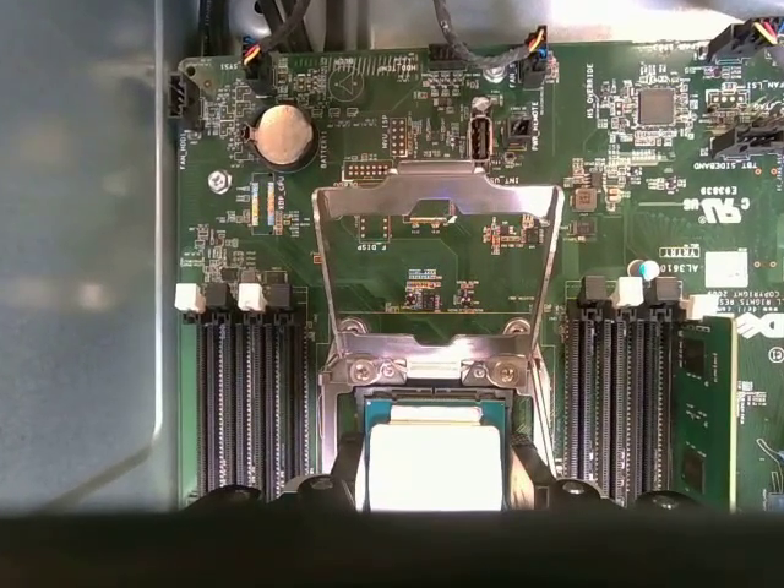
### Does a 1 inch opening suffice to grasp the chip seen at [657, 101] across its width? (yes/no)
Yes.

